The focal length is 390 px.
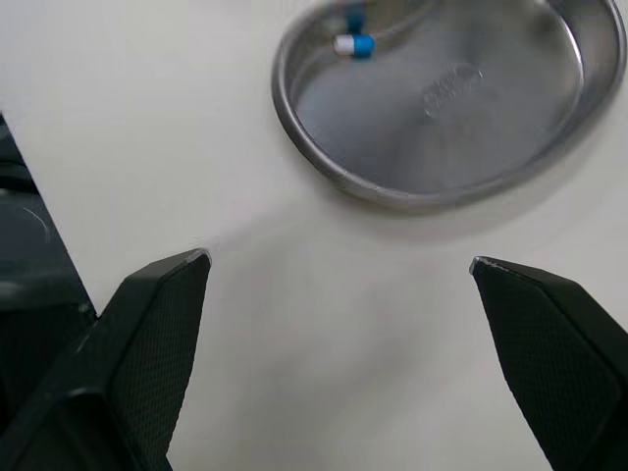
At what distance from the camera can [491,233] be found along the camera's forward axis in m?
0.168

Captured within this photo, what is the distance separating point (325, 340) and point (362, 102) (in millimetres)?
114

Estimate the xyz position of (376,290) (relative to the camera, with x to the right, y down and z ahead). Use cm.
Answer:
(2.6, 2.1, 15.3)

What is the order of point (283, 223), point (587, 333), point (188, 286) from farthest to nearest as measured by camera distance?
point (283, 223) → point (188, 286) → point (587, 333)

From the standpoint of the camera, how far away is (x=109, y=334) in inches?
2.33

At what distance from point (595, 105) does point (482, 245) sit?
0.087 m

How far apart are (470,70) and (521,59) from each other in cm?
2.9

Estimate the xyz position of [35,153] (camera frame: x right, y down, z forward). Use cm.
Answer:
(-12.5, -3.9, 17.1)

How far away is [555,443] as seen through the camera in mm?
68

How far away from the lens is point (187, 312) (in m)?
0.083

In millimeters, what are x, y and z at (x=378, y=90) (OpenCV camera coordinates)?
(33, -73, 186)

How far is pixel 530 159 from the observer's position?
0.164 m

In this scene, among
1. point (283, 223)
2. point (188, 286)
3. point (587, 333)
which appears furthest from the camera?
point (283, 223)

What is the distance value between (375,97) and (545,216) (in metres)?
0.097

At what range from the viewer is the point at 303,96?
0.572 feet

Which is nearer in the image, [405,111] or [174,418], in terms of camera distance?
[174,418]

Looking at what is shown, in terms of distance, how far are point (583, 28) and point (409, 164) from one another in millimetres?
121

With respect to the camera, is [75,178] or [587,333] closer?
[587,333]

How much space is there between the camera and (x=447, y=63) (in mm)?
192

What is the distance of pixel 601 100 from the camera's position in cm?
17.3

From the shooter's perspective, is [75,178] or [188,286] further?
[75,178]

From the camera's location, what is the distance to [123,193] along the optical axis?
0.168 meters

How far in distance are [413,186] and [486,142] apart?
0.047 meters
